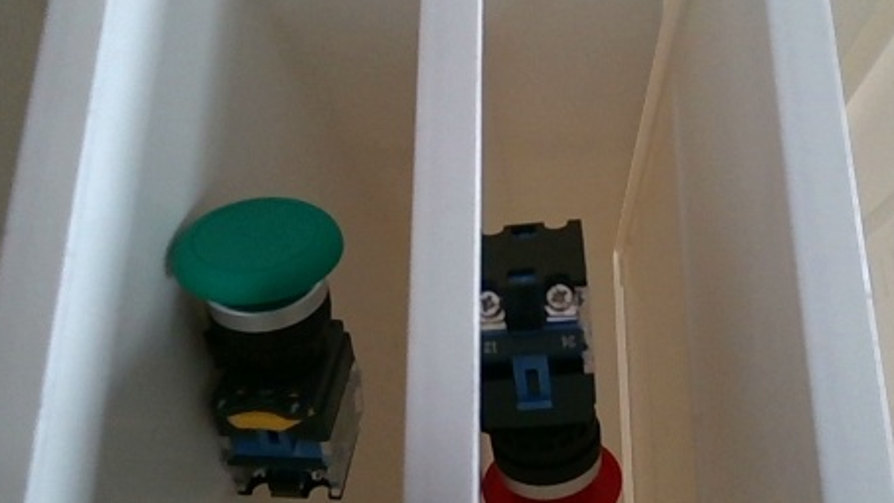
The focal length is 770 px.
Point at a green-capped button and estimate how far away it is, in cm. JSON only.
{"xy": [255, 253], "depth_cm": 17.0}
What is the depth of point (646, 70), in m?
0.254
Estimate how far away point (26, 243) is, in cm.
12.4
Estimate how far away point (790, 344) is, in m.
0.133
